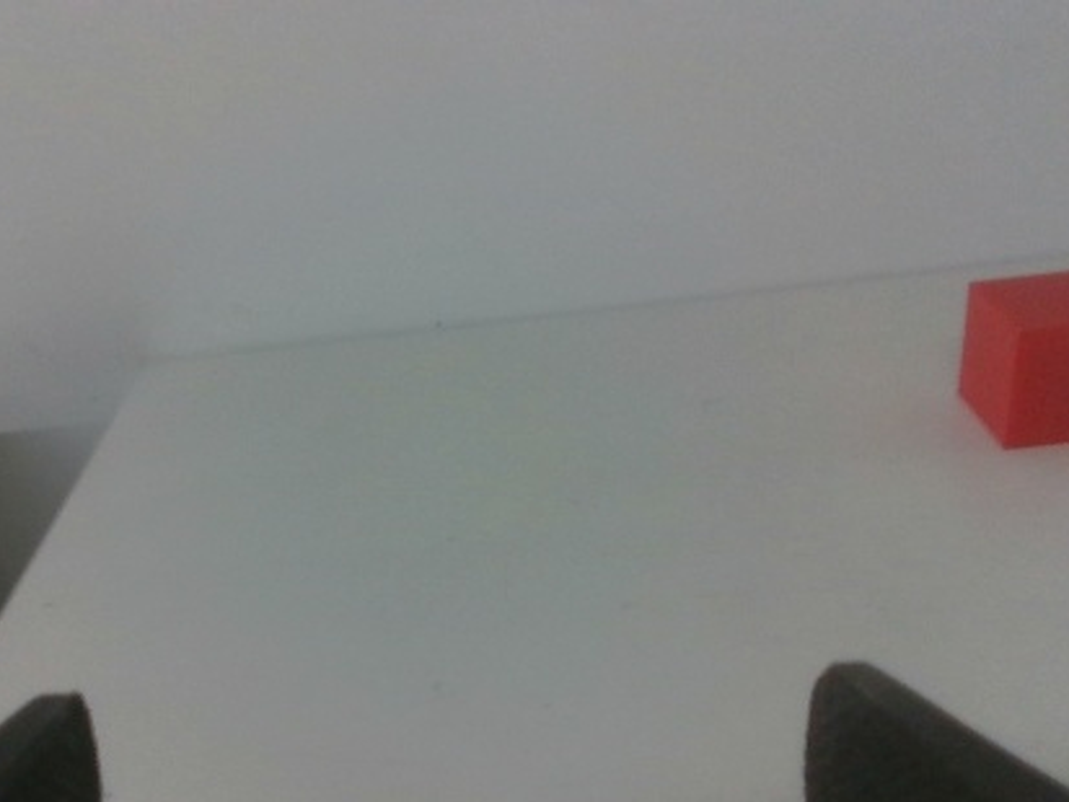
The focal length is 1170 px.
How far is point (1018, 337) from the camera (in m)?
0.457
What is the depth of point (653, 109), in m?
0.596
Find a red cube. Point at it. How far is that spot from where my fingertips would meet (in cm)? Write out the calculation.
Where the fingertips would meet: pixel (462, 771), depth ≈ 11.9 cm
Red cube: pixel (1059, 327), depth ≈ 45.2 cm
Forward = object depth − fingertip depth = 45.2 − 11.9 = 33.3 cm
Right of the fingertips ≈ 24.0 cm
Down from the fingertips ≈ -8.5 cm
Straight-line distance = √(forward² + right² + down²) = √(33.3² + 24.0² + (-8.5)²) = 41.9 cm
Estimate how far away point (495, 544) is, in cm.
46.8
